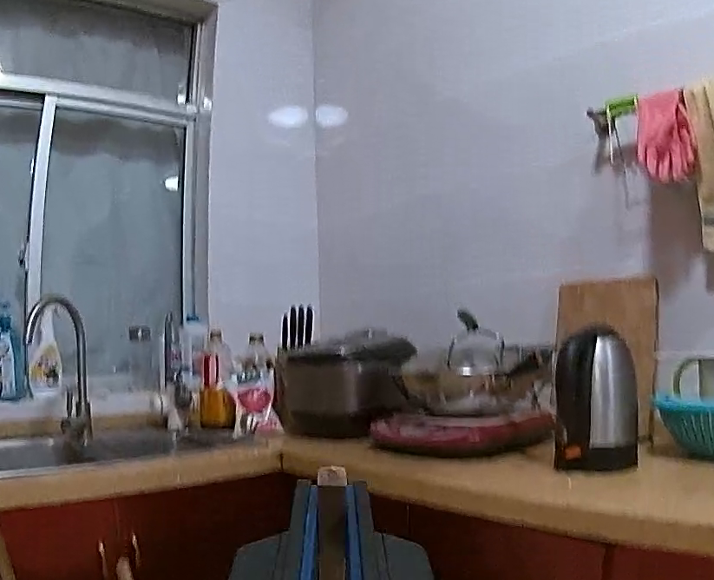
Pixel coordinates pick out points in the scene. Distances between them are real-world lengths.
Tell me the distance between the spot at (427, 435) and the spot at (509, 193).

0.74 meters

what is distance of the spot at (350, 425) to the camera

1.19 meters

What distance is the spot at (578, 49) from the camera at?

1.24 meters

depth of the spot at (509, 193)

1.40 meters

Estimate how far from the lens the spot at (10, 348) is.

1.22 meters

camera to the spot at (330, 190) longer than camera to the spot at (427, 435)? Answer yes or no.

yes

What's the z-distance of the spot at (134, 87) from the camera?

1.80 meters

